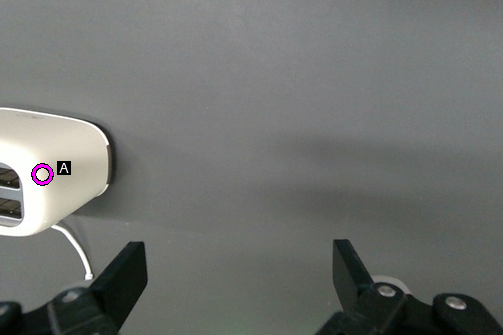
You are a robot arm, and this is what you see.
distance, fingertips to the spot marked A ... 346 mm.
